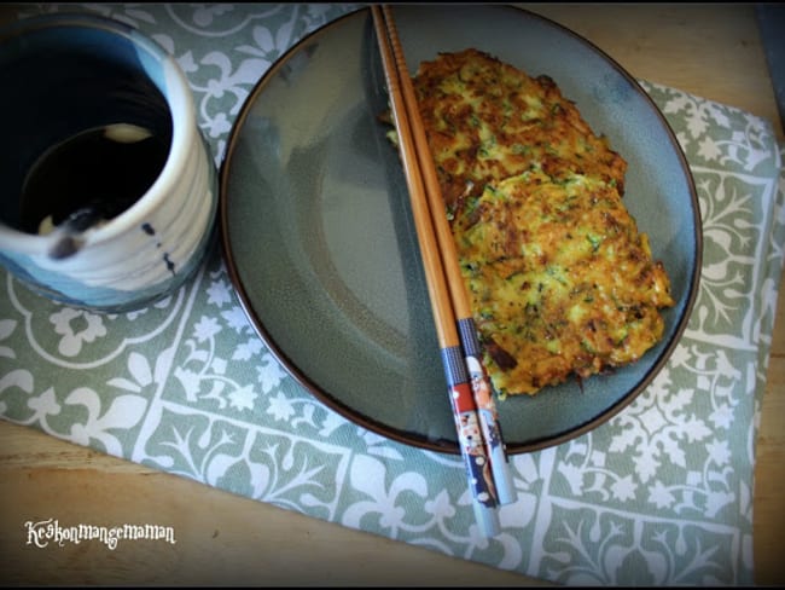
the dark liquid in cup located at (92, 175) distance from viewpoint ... 439 mm
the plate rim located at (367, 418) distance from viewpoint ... 435 mm
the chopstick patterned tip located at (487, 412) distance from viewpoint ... 426 mm
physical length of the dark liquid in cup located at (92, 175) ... 73 mm
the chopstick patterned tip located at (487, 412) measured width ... 8 mm
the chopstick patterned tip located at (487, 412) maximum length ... 81 mm
